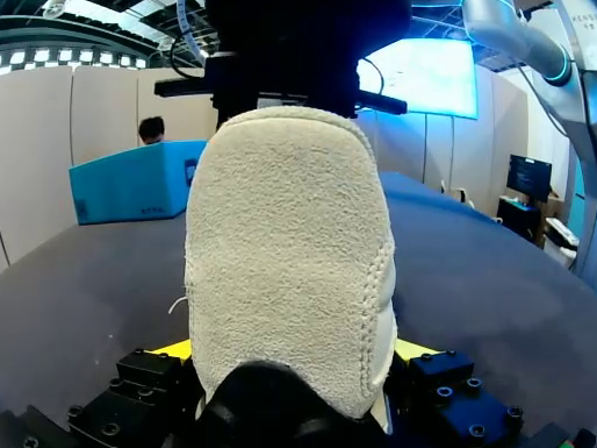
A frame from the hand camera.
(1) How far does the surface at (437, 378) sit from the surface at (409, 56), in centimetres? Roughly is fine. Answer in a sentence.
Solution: The 3D distance between the surface at (409, 56) and the surface at (437, 378) comes to 213 cm.
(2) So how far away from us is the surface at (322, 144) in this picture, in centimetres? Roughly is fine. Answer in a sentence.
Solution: The surface at (322, 144) lies at roughly 7 cm from the camera.
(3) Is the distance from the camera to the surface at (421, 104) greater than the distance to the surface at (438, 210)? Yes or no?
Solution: Yes
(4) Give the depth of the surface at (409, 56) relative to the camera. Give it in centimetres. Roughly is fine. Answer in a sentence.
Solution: The camera is separated from the surface at (409, 56) by 146 cm.
